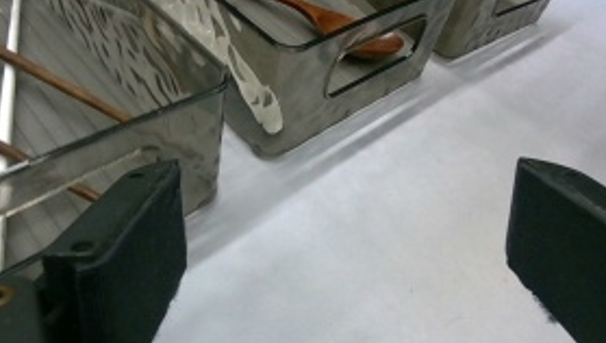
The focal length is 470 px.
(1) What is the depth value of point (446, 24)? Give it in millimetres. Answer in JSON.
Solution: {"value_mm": 334}
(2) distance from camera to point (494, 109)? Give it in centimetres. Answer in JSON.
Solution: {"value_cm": 32.8}
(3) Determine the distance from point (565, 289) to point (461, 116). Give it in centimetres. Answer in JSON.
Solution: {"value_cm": 24.9}
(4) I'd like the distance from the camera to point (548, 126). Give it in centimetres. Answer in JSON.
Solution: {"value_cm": 32.5}
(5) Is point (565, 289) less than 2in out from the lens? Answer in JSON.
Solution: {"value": false}
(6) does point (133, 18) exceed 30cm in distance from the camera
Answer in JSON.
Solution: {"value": false}
